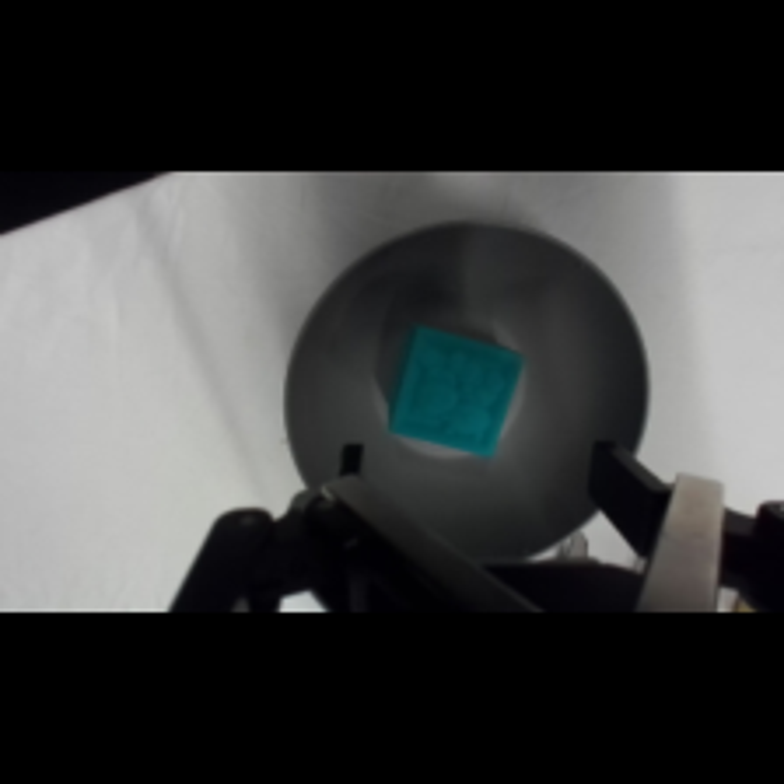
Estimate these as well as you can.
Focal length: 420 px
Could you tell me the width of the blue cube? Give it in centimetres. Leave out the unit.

5.9

